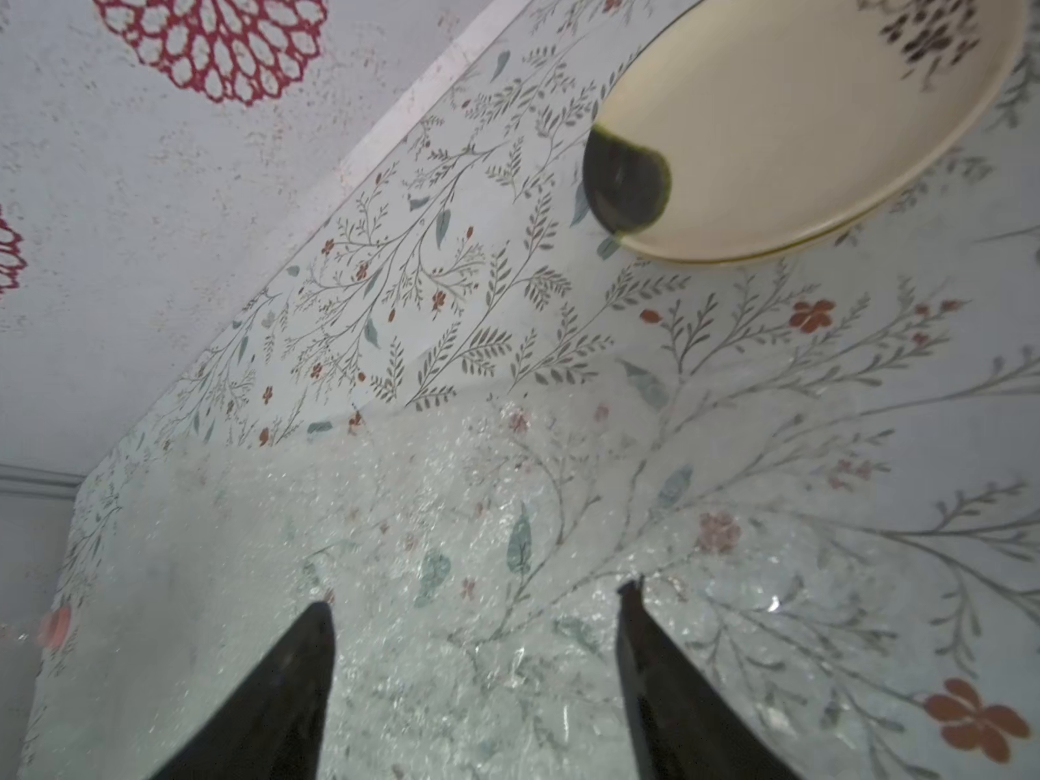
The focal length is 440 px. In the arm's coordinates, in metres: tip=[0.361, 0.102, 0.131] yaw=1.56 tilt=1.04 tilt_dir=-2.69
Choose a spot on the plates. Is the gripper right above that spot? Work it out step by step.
Plates: pixel (801, 135)
Spot straight below the gripper: (650, 613)
Error right in the picture ≈ 0.098 m
Error up in the picture ≈ 0.185 m
Picture right, in the arm's axes = (cos(yaw), sin(yaw)) = (cos(1.56), sin(1.56)) = (0.011, 1.000)
Picture up, in the arm's axes = (-sin(yaw), cos(yaw)) = (-1.000, 0.011)
Move = error right × picture right + error up × picture up = 0.098 × (0.011, 1.000) + 0.185 × (-1.000, 0.011) = (-0.184, 0.100) m
Target = tip + move = (0.361, 0.102) + (-0.184, 0.100) = (0.177, 0.202) m
Length of the move = √((-0.184)² + 0.100²) = 0.209 m
Lined up (within 0.02 m)? 0.209 ≥ 0.02, so no
